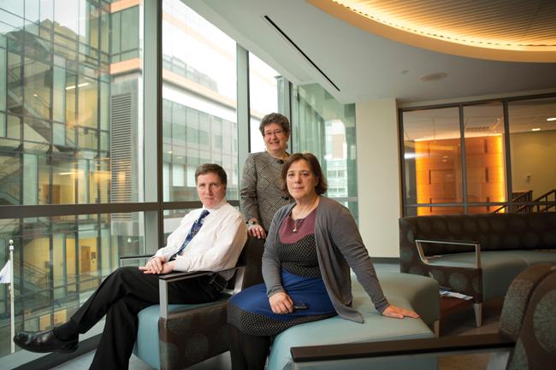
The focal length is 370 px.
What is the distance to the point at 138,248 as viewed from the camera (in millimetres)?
3436

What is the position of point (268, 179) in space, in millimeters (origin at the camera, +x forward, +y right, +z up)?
(2629, -69, 36)

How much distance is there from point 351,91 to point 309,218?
462cm

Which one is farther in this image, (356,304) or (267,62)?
(267,62)

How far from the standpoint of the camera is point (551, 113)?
620 cm

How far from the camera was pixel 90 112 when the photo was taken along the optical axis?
3.08 metres

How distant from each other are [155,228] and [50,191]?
926mm

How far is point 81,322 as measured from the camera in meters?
2.10

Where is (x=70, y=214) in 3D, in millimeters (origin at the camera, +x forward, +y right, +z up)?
(2656, -1478, -213)

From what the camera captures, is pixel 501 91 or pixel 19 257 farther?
pixel 501 91

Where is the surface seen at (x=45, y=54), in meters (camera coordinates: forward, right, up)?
(2.76, -1.72, 0.97)

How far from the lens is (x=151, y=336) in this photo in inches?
82.1

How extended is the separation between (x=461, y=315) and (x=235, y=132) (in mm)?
3528

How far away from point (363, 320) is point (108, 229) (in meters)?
2.40

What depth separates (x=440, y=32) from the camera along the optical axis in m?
4.76

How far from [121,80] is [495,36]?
463 cm

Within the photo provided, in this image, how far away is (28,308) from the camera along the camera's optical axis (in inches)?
101

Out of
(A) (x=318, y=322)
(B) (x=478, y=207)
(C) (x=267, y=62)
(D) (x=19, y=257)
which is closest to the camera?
(A) (x=318, y=322)

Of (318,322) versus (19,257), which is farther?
(19,257)

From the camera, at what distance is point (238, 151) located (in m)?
5.28

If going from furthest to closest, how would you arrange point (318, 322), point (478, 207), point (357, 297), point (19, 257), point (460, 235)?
point (478, 207) > point (460, 235) > point (19, 257) > point (357, 297) > point (318, 322)

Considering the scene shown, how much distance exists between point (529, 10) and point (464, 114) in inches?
103

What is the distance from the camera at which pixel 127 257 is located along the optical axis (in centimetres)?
255
